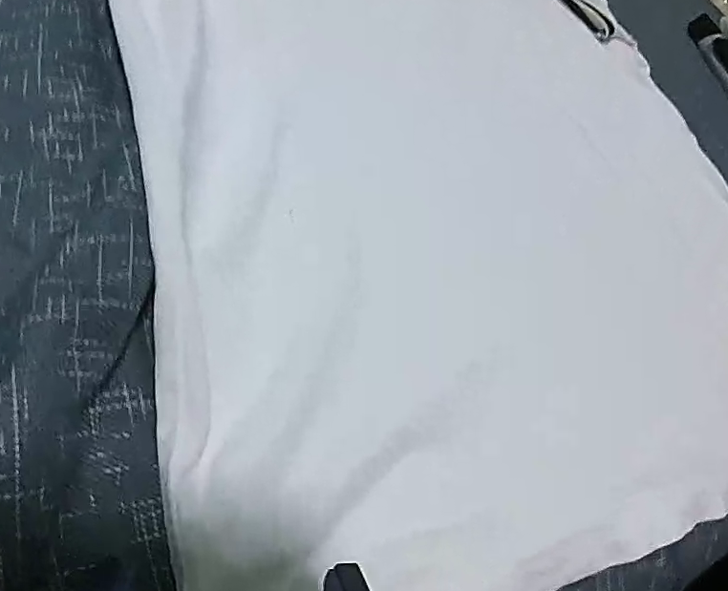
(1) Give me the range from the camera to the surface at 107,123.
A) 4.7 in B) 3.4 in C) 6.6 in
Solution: C
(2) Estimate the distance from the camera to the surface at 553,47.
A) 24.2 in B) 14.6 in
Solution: B
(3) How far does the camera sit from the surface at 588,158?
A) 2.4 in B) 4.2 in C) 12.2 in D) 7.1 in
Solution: C
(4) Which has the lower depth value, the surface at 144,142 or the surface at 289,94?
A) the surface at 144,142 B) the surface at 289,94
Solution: A
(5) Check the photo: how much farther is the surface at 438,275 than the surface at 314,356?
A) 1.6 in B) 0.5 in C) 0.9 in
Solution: A
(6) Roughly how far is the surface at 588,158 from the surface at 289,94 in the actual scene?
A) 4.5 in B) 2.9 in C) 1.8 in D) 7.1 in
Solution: D
